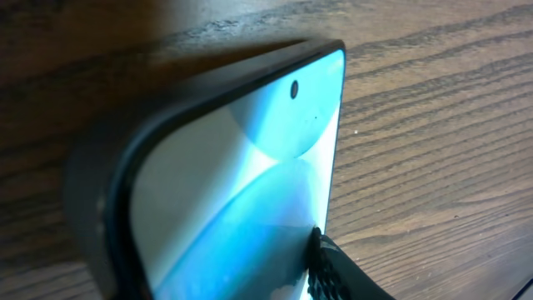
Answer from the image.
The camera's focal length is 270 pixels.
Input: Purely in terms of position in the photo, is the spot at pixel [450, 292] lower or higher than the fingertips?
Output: lower
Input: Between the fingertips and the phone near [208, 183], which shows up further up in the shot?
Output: the phone near [208, 183]
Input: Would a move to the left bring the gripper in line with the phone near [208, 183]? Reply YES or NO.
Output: YES
